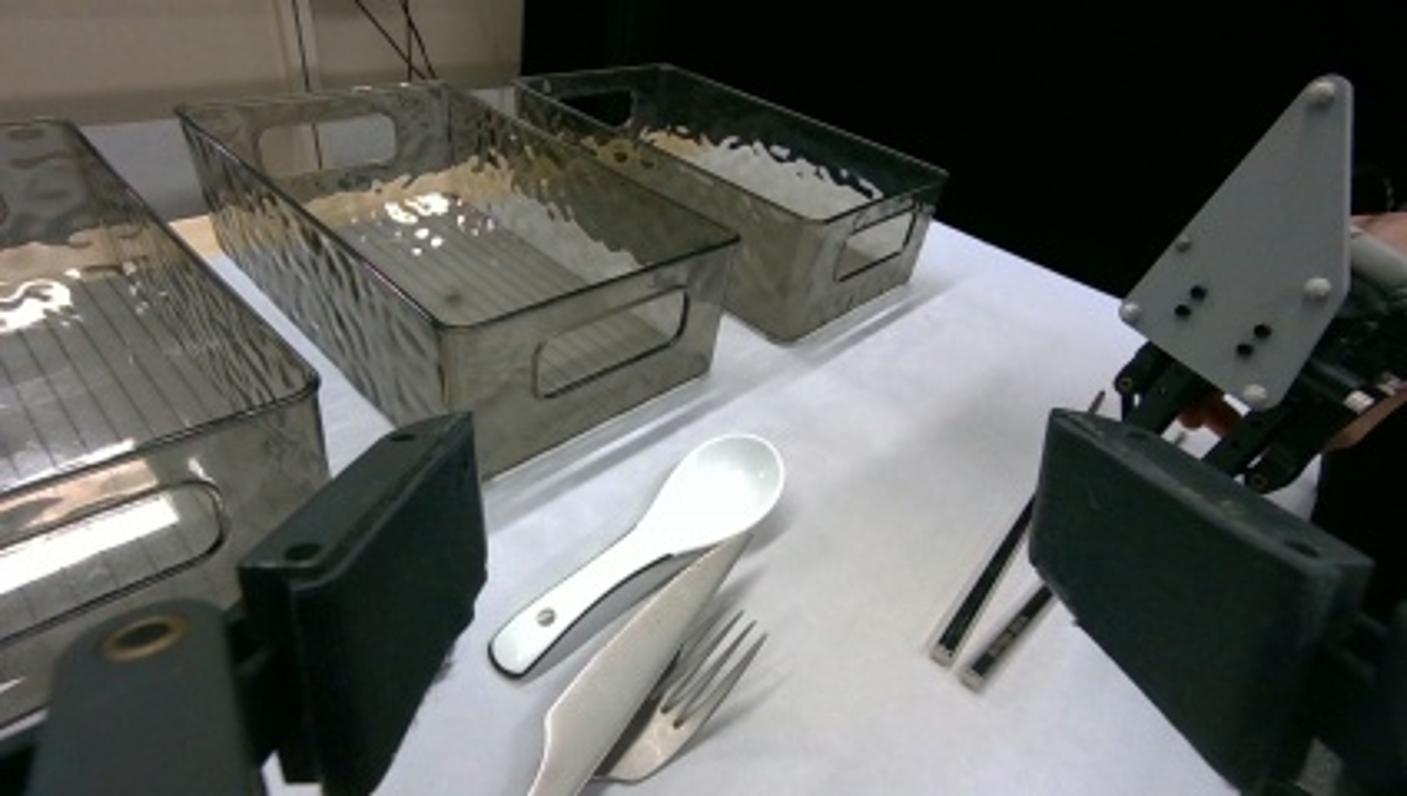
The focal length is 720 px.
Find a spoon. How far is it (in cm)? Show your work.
Position in the image: (721, 489)
Opposite edges: (492, 641), (774, 454)
Size in the image = sqrt((774 - 492)**2 + (641 - 454)**2) = 338 px
Physical size ~ 12.9 cm
Distance from the camera = focal length * physical size / size in the image = 720 * 12.9 / 338 = 27.5 cm
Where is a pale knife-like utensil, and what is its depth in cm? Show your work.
Position in the image: (598, 704)
Opposite edges: (609, 642), (657, 678)
Size in the image = sqrt((657 - 609)**2 + (678 - 642)**2) = 60 px
Physical size ~ 1.9 cm
Distance from the camera = focal length * physical size / size in the image = 720 * 1.9 / 60 = 22.8 cm
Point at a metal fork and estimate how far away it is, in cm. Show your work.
Position in the image: (695, 684)
Opposite edges: (658, 687), (706, 722)
Size in the image = sqrt((706 - 658)**2 + (722 - 687)**2) = 59 px
Physical size ~ 1.9 cm
Distance from the camera = focal length * physical size / size in the image = 720 * 1.9 / 59 = 23.2 cm
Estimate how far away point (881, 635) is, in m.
0.262
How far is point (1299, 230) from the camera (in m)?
0.207
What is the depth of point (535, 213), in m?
0.439
